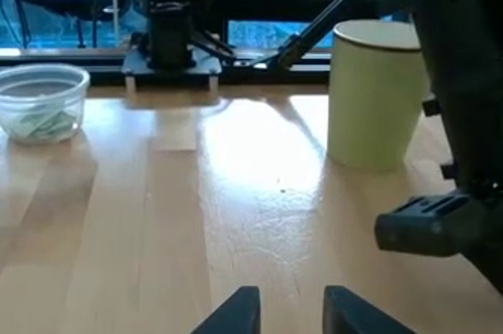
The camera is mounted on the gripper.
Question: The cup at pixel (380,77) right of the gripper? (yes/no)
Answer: yes

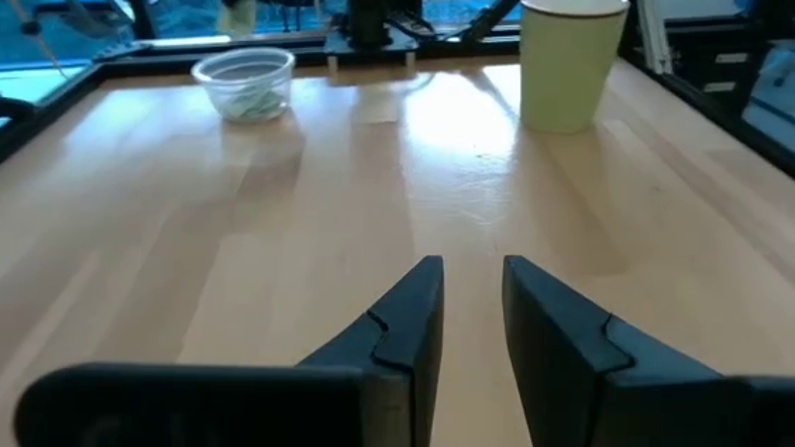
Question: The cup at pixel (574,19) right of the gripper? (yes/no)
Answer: yes

